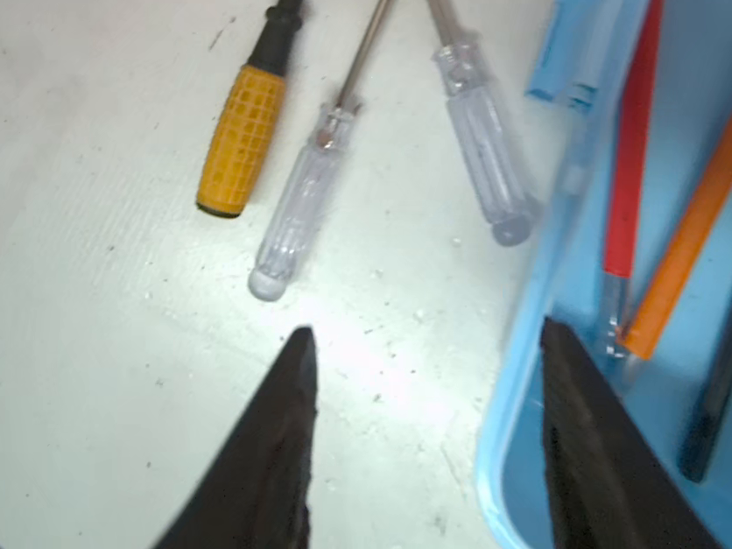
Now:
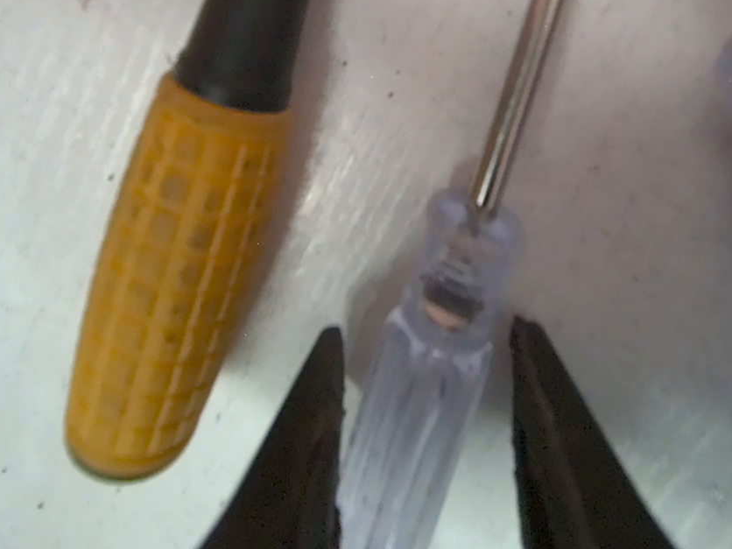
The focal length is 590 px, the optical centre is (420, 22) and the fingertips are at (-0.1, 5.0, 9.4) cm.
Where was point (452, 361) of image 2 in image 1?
[325, 161]
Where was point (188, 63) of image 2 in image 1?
[252, 58]
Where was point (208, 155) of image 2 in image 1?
[257, 85]
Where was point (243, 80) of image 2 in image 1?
[272, 64]
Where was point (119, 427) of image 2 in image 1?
[220, 189]
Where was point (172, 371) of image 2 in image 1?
[240, 167]
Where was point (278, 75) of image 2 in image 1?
[283, 63]
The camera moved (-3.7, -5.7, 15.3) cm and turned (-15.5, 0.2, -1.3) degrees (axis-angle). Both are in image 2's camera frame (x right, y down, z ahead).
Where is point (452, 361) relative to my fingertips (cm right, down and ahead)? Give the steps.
In image 1: (325, 161)
Lens distortion: small
Without the rotation = (325, 161) rotated by (15.5, -0.2, 1.3) degrees = (324, -3)
Disparity in y = -3 - 361 = -364 px
Pixels from centre = -3 - 22 = -25 px
Depth = (focal length * move down - pixels from centre * move ahead) / disparity = (590 * (-5.7) - (-25) * 15.3) / (-364) = (-3363 - (-382.5)) / (-364) = -2980.5 / (-364) = 8.2 cm
Right of the camera: about 0.5 cm
Down from the camera: about 4.4 cm
Offset = (right, down, depth) - fingertips = (0.5, 4.4, 8.2) - (-0.1, 5.0, 9.4) = (0.6, -0.6, -1.2) cm
Is that point where the fingertips would close? maybe
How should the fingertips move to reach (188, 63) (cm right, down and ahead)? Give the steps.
In image 1: (252, 58)
Lens distortion: small
Without the rotation = (252, 58) rotated by (15.5, -0.2, 1.3) degrees = (247, -108)
Disparity in y = -108 - 63 = -171 px
Pixels from centre = -108 - 22 = -130 px
Depth = (focal length * move down - pixels from centre * move ahead) / disparity = (590 * (-5.7) - (-130) * 15.3) / (-171) = (-3363 - (-1989)) / (-171) = -1374 / (-171) = 8.0 cm
Right of the camera = (x - centre x) * depth / focal length = (188 - 420) * 8.0 / 590 = -3.1 cm
Down from the camera = (y - centre y) * depth / focal length = (63 - 22) * 8.0 / 590 = 0.6 cm
Offset = (right, down, depth) - fingertips = (-3.1, 0.6, 8.0) - (-0.1, 5.0, 9.4) = (-3.0, -4.4, -1.4) cm
Is that point where the fingertips would close? no
